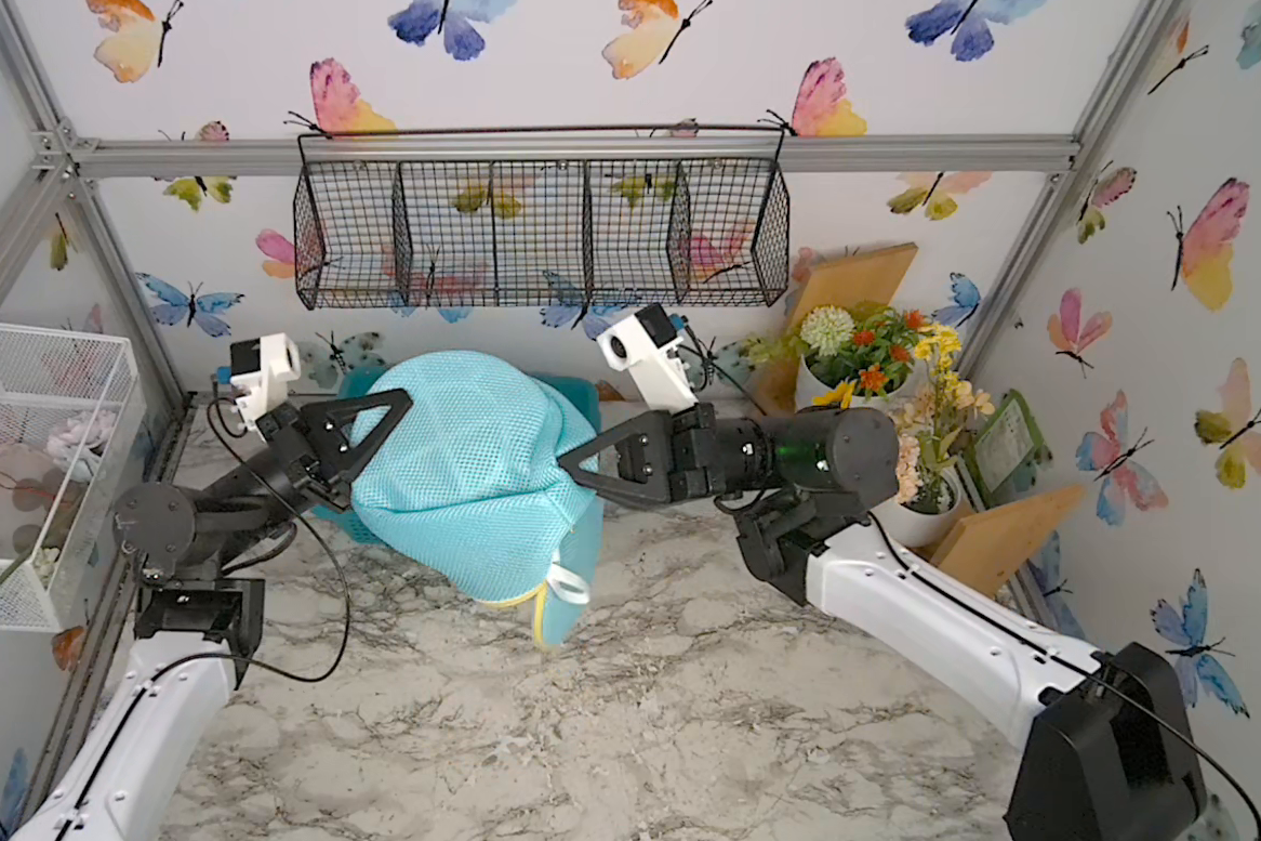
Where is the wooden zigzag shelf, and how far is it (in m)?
(870, 279), 0.999 m
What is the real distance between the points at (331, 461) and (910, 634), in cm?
41.9
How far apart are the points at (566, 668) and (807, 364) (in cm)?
47.9
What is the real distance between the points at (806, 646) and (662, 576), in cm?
19.0
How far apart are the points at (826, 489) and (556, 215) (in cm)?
57.1
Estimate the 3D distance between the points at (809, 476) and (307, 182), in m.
0.696
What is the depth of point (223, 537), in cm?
57.3
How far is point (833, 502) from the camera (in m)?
0.563
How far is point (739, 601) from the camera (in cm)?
101.8
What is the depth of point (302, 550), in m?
1.066
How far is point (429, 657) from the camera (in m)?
0.969
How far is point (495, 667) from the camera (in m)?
0.958
